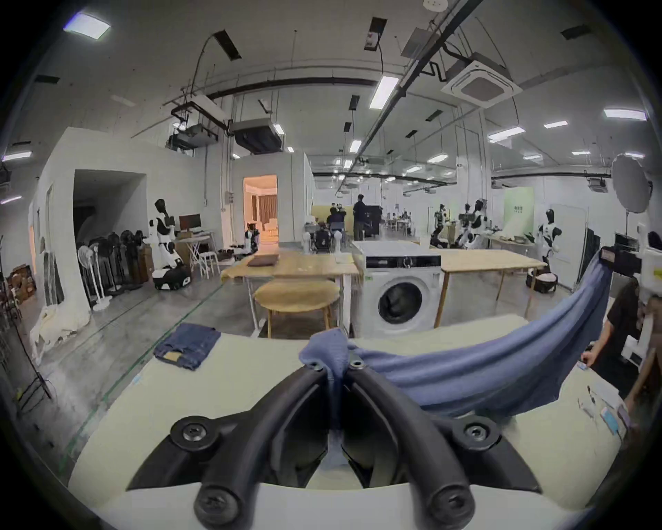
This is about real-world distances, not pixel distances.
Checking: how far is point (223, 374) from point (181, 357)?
0.6 feet.
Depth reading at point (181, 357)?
1.9 feet.
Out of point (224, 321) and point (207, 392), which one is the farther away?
Point (224, 321).
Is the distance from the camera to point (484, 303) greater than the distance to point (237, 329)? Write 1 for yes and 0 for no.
1
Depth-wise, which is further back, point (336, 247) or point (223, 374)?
Point (336, 247).
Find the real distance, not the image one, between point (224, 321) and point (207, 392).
5.4 feet.
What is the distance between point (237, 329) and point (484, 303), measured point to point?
10.4 feet.
